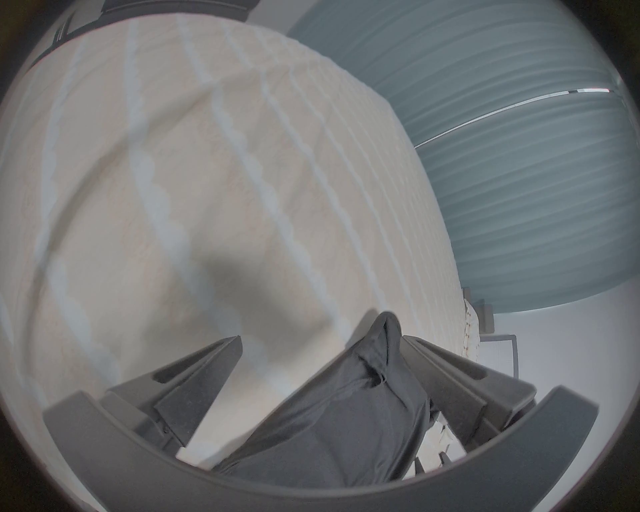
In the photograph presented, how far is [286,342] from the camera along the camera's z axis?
119 millimetres

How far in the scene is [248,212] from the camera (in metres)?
0.118

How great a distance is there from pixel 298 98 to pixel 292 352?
29.8 centimetres

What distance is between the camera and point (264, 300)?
0.376 feet

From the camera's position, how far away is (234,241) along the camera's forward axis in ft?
0.354

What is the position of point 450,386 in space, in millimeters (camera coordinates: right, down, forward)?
(50, 50, 45)

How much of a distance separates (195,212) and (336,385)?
177mm

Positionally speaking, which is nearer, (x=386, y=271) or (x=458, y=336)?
(x=386, y=271)

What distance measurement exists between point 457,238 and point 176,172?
5.249 feet

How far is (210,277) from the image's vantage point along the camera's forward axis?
9.4cm

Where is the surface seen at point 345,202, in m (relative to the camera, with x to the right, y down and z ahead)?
(0.031, -0.063, 0.200)

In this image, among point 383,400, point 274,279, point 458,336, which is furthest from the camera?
point 458,336

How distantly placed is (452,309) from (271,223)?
0.828 metres

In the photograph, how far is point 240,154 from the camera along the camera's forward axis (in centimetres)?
12.0

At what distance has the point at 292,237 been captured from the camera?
0.461 ft

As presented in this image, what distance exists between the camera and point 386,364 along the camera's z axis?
0.573 feet

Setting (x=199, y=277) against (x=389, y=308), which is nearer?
(x=199, y=277)

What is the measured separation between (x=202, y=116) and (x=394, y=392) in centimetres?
38.0

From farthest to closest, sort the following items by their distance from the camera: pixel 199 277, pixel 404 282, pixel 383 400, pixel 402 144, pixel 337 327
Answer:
pixel 402 144, pixel 404 282, pixel 383 400, pixel 337 327, pixel 199 277

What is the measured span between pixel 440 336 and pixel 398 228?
1.242ft

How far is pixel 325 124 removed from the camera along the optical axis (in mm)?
214

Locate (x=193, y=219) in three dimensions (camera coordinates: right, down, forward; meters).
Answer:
(-0.078, -0.022, 0.092)

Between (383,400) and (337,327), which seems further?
(383,400)
